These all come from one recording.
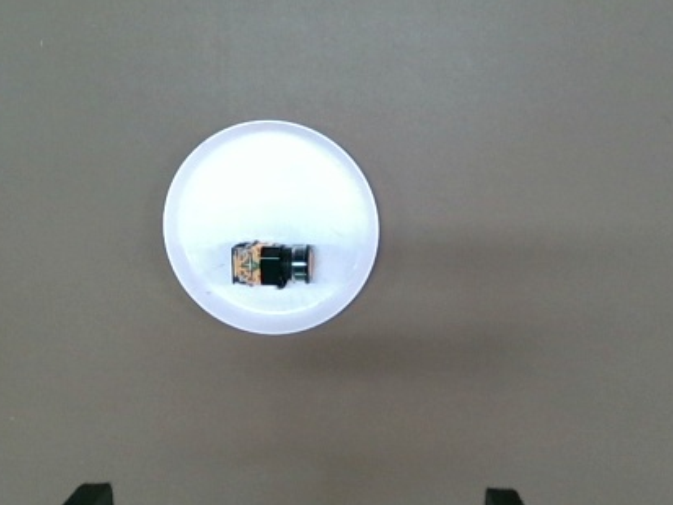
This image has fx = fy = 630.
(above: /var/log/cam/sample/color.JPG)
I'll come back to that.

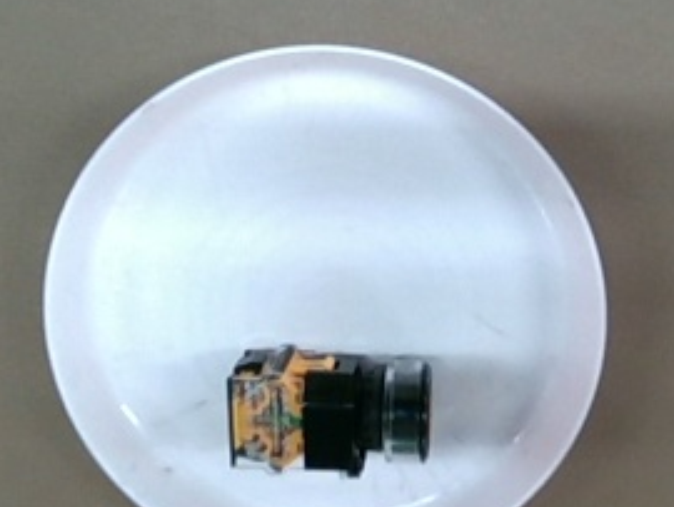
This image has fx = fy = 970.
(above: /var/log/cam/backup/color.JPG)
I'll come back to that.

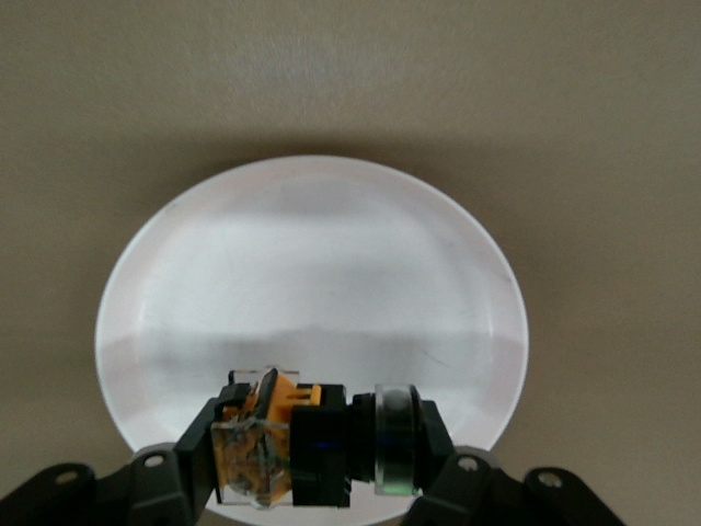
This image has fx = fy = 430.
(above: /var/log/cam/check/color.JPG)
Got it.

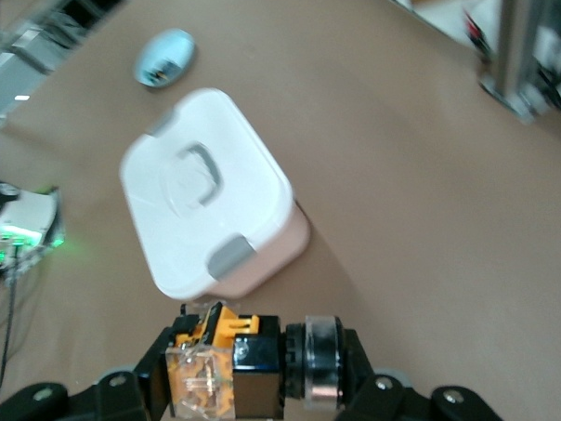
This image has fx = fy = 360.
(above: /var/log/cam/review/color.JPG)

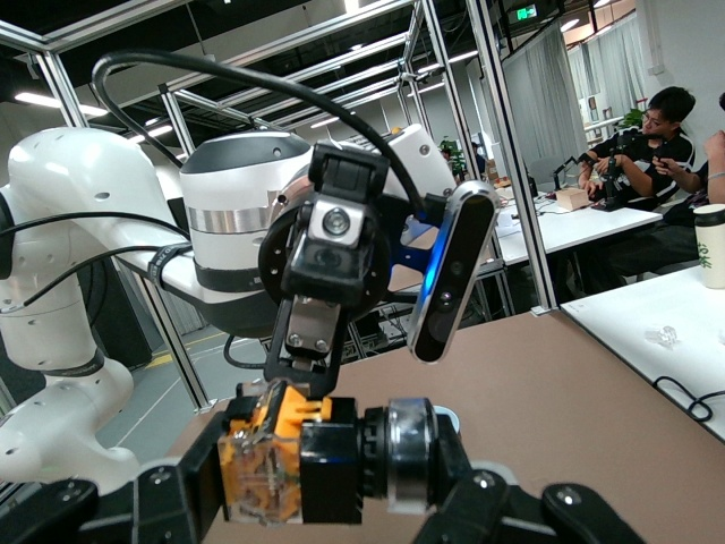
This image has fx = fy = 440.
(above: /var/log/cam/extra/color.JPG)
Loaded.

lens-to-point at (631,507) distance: 24.2 inches.
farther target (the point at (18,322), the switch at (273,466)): The point at (18,322).
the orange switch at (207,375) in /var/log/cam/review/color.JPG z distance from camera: 5.0 inches.
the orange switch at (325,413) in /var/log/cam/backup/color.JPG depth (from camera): 12.5 inches.
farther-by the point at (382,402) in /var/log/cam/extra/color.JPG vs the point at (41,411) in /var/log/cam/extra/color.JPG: 19.2 inches.
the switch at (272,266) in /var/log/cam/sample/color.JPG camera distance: 21.1 inches.
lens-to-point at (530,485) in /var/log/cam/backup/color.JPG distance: 13.0 inches.
